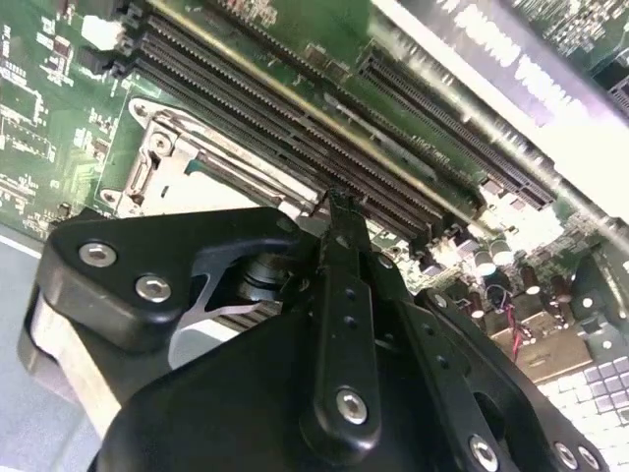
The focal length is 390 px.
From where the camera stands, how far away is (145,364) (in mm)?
68

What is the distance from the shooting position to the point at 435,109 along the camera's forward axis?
0.126m

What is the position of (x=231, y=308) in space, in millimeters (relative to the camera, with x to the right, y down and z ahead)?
(-21, 20, 103)

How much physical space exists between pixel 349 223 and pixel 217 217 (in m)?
0.054

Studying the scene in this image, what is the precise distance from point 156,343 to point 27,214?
18.5 centimetres

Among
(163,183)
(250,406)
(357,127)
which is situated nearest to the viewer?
(250,406)

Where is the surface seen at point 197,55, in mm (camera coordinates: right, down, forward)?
(-40, -62, 135)

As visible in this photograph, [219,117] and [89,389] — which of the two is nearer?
[89,389]

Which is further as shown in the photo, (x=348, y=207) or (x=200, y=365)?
(x=348, y=207)

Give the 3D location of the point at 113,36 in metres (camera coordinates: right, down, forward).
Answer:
(-0.061, -0.060, 0.118)

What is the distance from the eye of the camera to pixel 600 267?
0.165 m

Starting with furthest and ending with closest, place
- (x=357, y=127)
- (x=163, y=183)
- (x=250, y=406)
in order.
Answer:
(x=163, y=183) > (x=357, y=127) > (x=250, y=406)

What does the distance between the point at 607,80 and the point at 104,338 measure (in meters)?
0.153

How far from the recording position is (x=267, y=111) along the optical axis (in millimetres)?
143

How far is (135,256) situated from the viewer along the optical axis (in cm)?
7.5

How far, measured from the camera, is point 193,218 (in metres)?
0.094

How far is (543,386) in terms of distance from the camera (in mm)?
178

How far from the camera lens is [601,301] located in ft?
0.551

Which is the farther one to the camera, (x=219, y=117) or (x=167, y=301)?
(x=219, y=117)

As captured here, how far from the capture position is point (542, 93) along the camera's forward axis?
6.3 centimetres

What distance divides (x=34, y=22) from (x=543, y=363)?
0.827 feet

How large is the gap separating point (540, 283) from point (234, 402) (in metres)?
0.172
